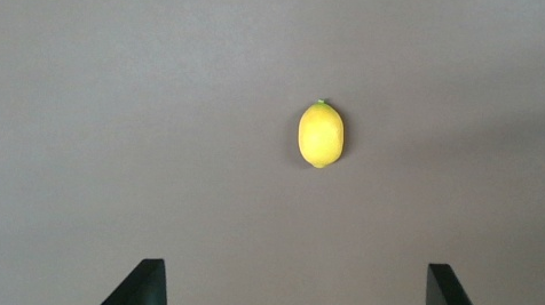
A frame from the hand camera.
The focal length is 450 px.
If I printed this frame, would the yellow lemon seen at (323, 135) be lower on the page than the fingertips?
No.
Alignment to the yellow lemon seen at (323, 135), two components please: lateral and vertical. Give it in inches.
Adjust 0.3 inches right and 0.1 inches up.
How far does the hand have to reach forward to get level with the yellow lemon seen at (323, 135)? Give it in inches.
About 16.5 inches, forward only.
